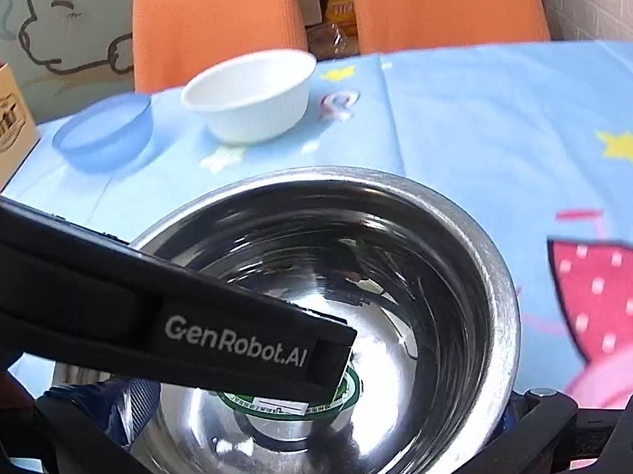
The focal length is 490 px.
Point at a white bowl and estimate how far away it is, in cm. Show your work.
Location: (239, 112)
Edge pixels: (202, 115), (309, 79)
Size in pixels = √((309 − 202)² + (115 − 79)²) = 113 px
Real size ≈ 8.8 cm
Depth = focal length × real size / size in pixels = 490 × 8.8 / 113 = 38.2 cm
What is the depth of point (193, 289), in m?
0.088
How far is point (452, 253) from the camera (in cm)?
13.4
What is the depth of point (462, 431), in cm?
9.4
